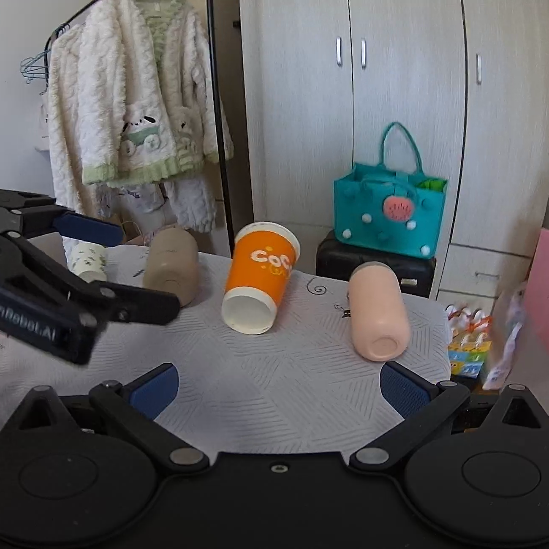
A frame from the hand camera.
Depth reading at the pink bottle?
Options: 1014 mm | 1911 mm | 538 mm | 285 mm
285 mm
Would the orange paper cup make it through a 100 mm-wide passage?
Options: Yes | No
Yes
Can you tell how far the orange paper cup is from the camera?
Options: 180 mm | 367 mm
367 mm
